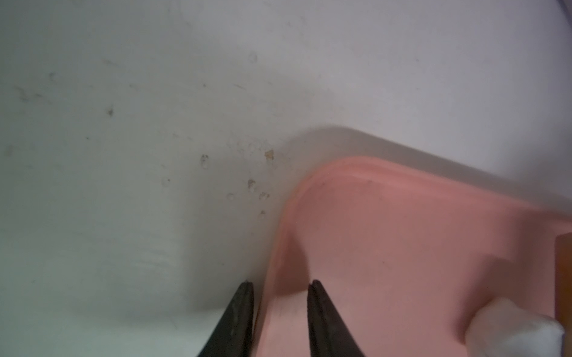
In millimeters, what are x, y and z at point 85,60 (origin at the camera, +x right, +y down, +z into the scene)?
(-73, -40, 71)

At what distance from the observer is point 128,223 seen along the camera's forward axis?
3.23 inches

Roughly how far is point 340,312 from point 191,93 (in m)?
0.117

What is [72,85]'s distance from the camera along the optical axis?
0.072 metres

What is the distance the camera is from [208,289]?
0.305ft

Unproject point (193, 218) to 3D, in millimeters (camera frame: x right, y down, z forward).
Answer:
(-40, 16, 87)

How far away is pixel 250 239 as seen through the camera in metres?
0.093

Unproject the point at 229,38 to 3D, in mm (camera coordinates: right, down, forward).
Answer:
(-23, -52, 80)

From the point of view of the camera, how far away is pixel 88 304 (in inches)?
3.23

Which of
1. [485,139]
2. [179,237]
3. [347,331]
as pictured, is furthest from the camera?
[485,139]

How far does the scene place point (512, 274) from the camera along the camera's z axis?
0.398 feet

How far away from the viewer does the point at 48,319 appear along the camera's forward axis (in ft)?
0.262

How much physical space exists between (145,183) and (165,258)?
0.102 feet

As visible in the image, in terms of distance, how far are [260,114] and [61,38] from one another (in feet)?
0.238

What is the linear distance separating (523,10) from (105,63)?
0.197 metres

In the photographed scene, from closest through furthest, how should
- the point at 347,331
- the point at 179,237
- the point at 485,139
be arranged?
the point at 347,331 < the point at 179,237 < the point at 485,139

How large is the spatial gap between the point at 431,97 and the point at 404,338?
0.120m

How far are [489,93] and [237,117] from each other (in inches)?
5.15

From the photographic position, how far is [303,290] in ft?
0.319

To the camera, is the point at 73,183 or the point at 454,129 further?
the point at 454,129

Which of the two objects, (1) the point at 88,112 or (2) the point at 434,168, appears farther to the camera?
(2) the point at 434,168

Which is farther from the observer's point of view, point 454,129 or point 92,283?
point 454,129

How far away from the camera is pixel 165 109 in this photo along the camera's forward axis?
79mm
